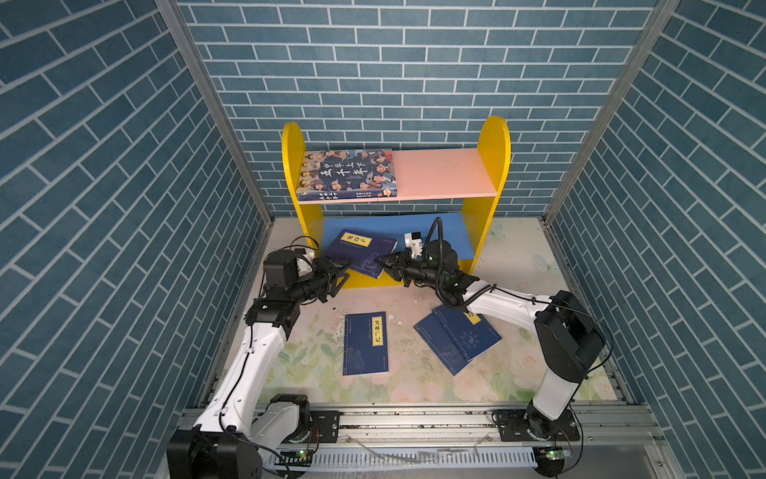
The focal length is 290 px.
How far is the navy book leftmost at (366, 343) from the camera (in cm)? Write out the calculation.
Actual size: about 19.5 cm
Endpoints: (366, 311), (366, 375)
Apparent size = 375 - 311 = 64 px
Depth = focal length * actual size / apparent size = 290 * 19.5 / 64 = 88.4 cm
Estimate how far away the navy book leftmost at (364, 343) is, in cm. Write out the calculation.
Actual size: about 13.2 cm
Endpoints: (343, 343), (386, 343)
Apparent size = 386 - 343 = 43 px
Depth = focal length * actual size / apparent size = 290 * 13.2 / 43 = 89.0 cm
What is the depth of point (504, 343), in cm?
88.8
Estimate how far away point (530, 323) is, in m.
0.52
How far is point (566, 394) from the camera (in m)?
0.56
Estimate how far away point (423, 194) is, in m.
0.72
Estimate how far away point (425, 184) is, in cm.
75.0
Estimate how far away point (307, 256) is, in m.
0.75
